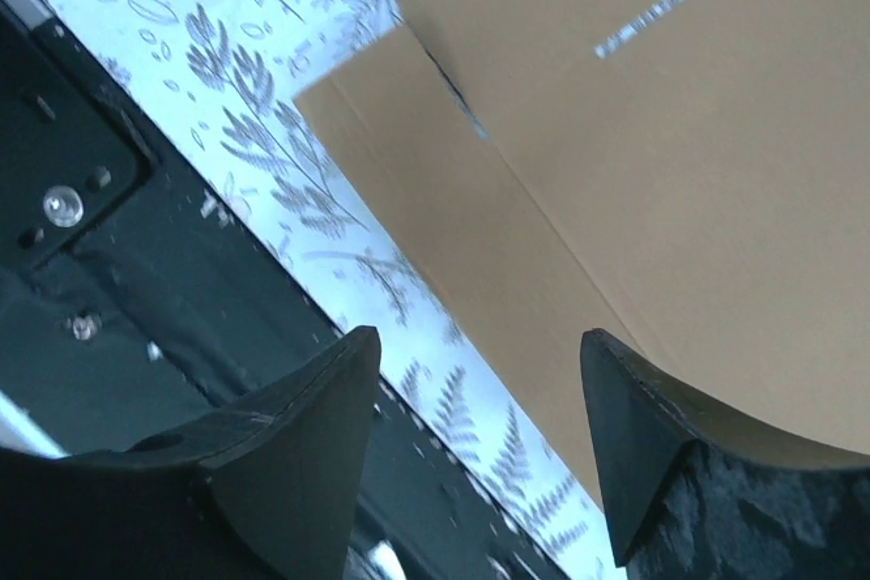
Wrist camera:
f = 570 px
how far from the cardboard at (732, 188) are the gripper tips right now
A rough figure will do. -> The fingertips are 7 in from the cardboard at (732, 188).
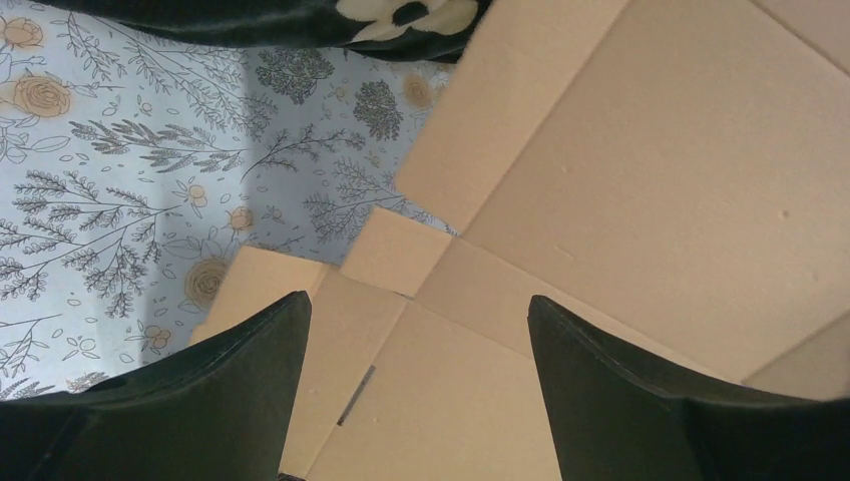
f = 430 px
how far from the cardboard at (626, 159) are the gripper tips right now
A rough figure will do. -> The fingertips are 7 in from the cardboard at (626, 159).
